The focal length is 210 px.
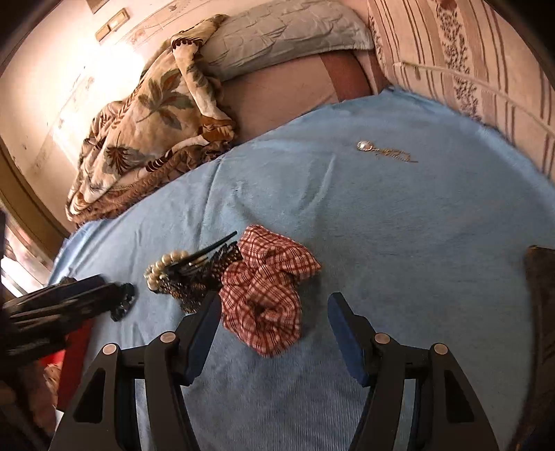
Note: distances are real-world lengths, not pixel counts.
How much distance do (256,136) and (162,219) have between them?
28.2 centimetres

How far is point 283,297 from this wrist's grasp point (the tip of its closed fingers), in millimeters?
6

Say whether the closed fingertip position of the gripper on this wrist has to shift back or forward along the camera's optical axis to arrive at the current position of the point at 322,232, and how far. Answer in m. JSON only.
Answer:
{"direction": "forward", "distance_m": 0.054}

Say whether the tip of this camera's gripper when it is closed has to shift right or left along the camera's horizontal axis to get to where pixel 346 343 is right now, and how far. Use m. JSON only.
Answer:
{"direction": "right", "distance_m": 0.030}

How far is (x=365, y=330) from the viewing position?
78mm

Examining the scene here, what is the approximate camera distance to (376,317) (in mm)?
119

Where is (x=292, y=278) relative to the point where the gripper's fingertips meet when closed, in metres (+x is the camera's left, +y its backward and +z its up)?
(-0.011, -0.008, 0.011)

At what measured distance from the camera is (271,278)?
134mm

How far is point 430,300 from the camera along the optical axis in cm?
10.8

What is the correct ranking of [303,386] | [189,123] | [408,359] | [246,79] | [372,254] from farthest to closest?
1. [189,123]
2. [246,79]
3. [372,254]
4. [303,386]
5. [408,359]

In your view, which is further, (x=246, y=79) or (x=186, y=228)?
(x=246, y=79)

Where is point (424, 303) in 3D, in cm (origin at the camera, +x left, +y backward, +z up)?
(-9.8, -10.8, -4.2)

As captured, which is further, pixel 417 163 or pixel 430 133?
pixel 430 133

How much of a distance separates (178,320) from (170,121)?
427 mm

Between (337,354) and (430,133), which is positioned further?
(430,133)

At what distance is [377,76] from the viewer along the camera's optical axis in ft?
1.187

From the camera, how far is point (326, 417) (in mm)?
88

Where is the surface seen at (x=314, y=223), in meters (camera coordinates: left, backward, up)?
(-0.037, -0.194, 0.014)

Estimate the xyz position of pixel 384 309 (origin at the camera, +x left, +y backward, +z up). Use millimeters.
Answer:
(-72, -120, -46)

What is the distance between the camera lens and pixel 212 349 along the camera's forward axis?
5.95 inches

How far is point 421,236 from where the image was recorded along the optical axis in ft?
0.457

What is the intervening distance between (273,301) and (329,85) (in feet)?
1.604

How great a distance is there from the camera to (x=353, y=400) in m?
0.090

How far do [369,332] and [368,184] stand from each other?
0.542 feet

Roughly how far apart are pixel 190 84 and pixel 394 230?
0.442 meters

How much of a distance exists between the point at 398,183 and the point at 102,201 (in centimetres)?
74.7

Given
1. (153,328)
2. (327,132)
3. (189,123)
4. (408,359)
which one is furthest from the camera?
(189,123)
